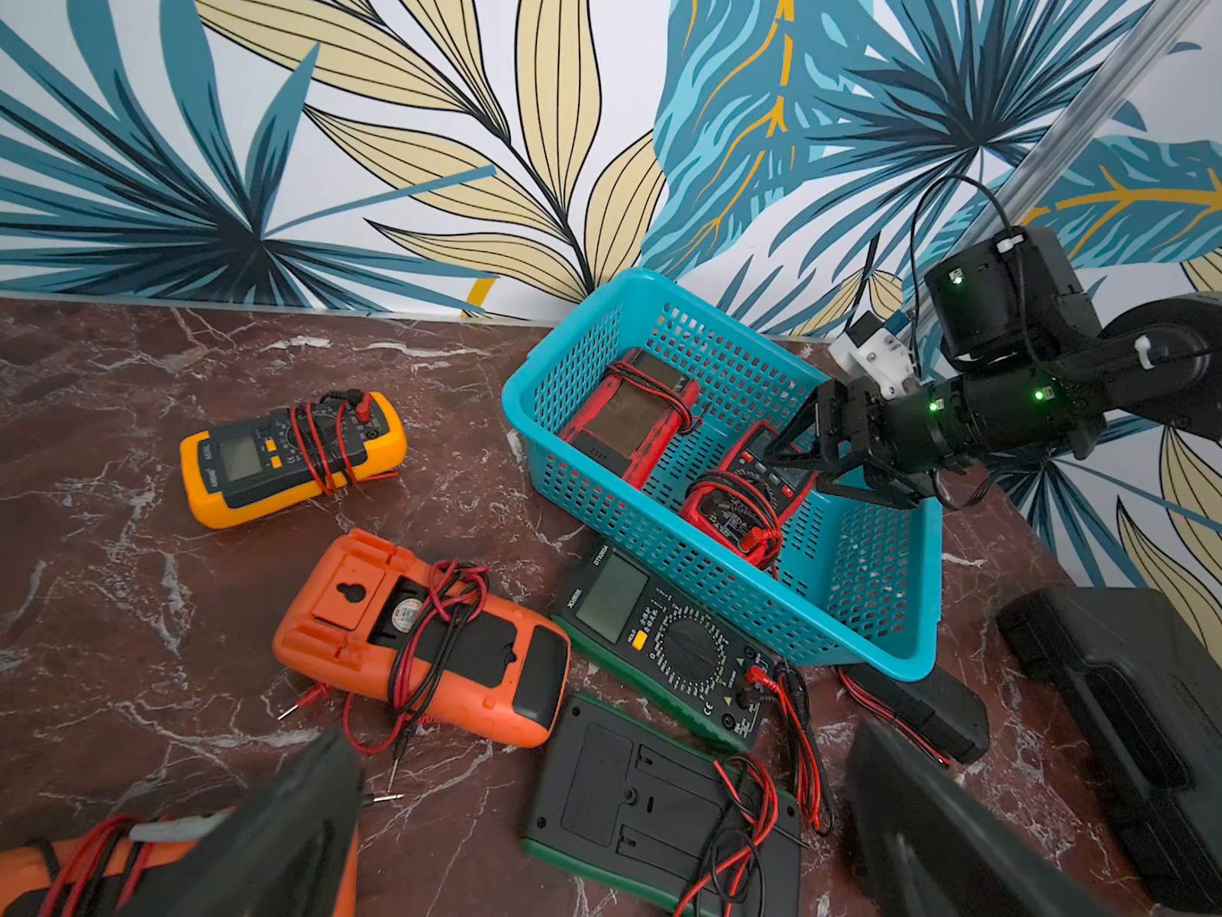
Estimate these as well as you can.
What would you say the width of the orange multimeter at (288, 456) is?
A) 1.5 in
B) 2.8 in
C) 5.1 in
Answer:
B)
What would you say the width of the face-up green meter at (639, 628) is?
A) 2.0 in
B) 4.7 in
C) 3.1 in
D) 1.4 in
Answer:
C)
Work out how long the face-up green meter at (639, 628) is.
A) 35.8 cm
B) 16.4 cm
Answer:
B)
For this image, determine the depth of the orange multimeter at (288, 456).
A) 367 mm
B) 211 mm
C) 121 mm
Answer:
A)
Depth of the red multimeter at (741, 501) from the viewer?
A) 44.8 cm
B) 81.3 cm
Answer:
A)
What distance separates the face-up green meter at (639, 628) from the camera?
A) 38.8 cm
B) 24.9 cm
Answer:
A)
